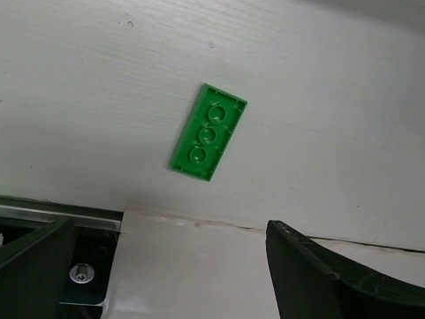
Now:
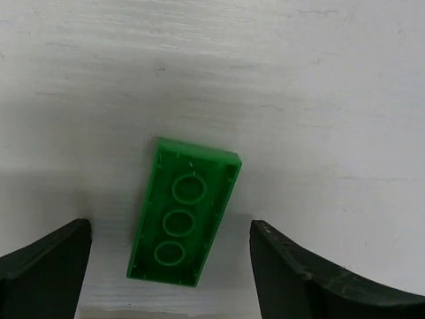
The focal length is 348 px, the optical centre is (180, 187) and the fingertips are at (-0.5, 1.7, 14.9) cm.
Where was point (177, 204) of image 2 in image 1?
[209, 123]
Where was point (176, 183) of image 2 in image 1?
[211, 109]
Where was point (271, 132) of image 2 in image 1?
[261, 92]
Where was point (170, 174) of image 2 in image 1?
[209, 103]
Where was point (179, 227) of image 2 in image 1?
[207, 138]
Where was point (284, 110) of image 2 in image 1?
[269, 80]
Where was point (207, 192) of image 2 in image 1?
[226, 117]
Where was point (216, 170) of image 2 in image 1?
[234, 105]
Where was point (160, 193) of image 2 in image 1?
[201, 113]
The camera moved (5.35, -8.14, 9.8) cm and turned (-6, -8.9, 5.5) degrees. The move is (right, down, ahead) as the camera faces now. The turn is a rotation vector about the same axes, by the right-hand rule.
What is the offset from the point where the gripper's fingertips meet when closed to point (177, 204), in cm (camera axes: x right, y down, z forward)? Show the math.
In image 1: (209, 123)
Lens distortion: small
Without the rotation = (209, 123) rotated by (6, 8.9, -5.5) degrees = (258, 77)
Parallax in y = 77 - 204 = -127 px
Pixels from centre = 77 - 187 = -110 px
Depth = (focal length · move down - pixels from centre · move ahead) / parallax = (348 · (-8.14) - (-110) · 9.8) / (-127) = (-2832.72 - (-1078)) / (-127) = -1754.72 / (-127) = 13.8 cm
Right of the camera = (x - centre x) · depth / focal length = (177 - 180) · 13.8 / 348 = -0.1 cm
Down from the camera = (y - centre y) · depth / focal length = (204 - 187) · 13.8 / 348 = 0.7 cm
Offset = (right, down, depth) - fingertips = (-0.1, 0.7, 13.8) - (-0.5, 1.7, 14.9) = (0.4, -1.0, -1.1) cm
Between the fingers? maybe
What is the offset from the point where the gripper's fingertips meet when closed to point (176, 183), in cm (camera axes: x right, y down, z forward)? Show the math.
In image 1: (211, 109)
Lens distortion: small
Without the rotation = (211, 109) rotated by (6, 8.9, -5.5) degrees = (259, 62)
Parallax in y = 62 - 183 = -121 px
Pixels from centre = 62 - 187 = -125 px
Depth = (focal length · move down - pixels from centre · move ahead) / parallax = (348 · (-8.14) - (-125) · 9.8) / (-121) = (-2832.72 - (-1225)) / (-121) = -1607.72 / (-121) = 13.3 cm
Right of the camera = (x - centre x) · depth / focal length = (176 - 180) · 13.3 / 348 = -0.2 cm
Down from the camera = (y - centre y) · depth / focal length = (183 - 187) · 13.3 / 348 = -0.2 cm
Offset = (right, down, depth) - fingertips = (-0.2, -0.2, 13.3) - (-0.5, 1.7, 14.9) = (0.3, -1.9, -1.6) cm
Between the fingers? no
